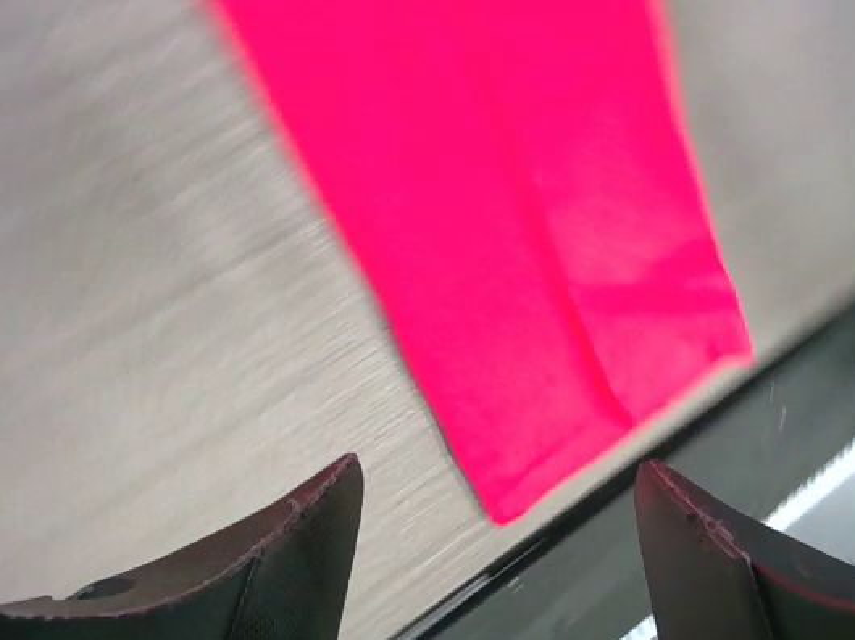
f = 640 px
[request] distance left right from fingers to the red cloth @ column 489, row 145? Tell me briefly.
[reply] From here, 9 mm to the left.
[request] what is distance of the red cloth to the camera
Tell me briefly.
[reply] I'd say 320 mm.
